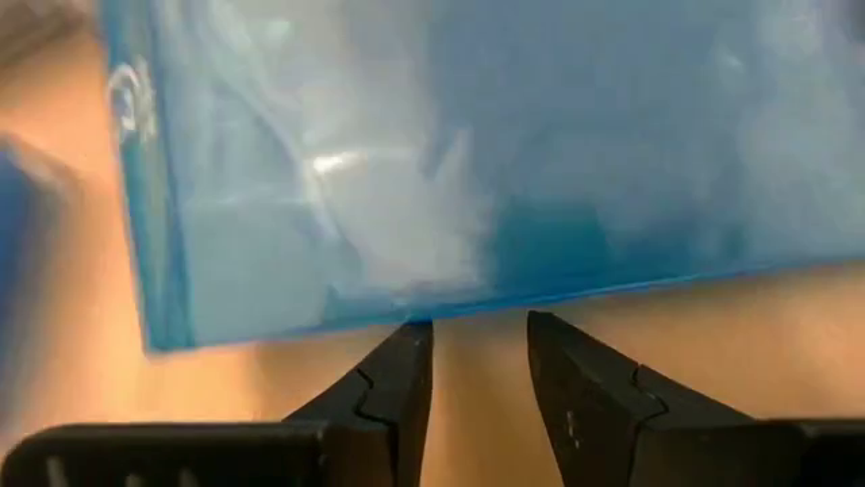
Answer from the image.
### Along the tool's pointing axis, how far past the tip is the blue case at pixel x=410, y=160, in inches? Just the number.
1.9

### gripper to the blue case at pixel x=410, y=160: go left or go right?
left

### Up or down, going by the wrist camera, to point the end effector at the blue case at pixel x=410, y=160?
up

